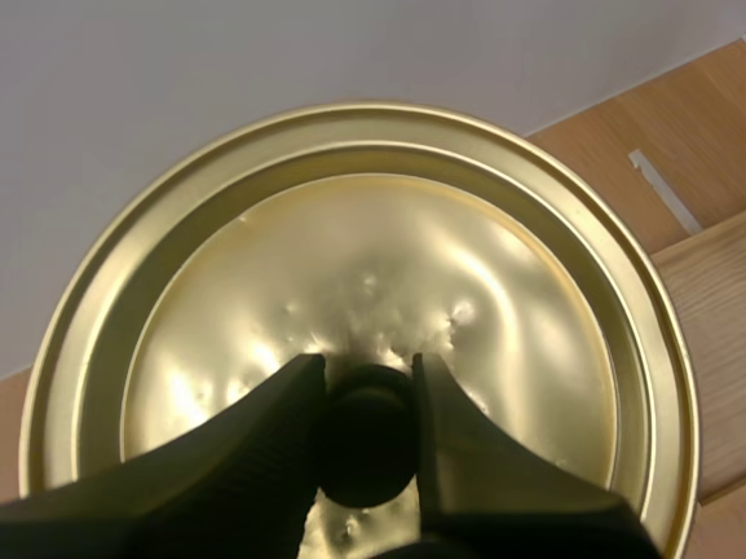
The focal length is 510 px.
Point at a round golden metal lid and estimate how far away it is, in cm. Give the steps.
Pixel: (383, 234)
Endpoints: (70, 283), (682, 344)
Span in pixels = sqrt((682 - 70)^2 + (344 - 283)^2) = 615 px
True span: about 15.9 cm
Distance = focal length * true span / span in pixels = 510 * 15.9 / 615 = 13.2 cm
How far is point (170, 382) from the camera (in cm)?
13.6
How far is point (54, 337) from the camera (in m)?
0.125
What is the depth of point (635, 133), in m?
0.437
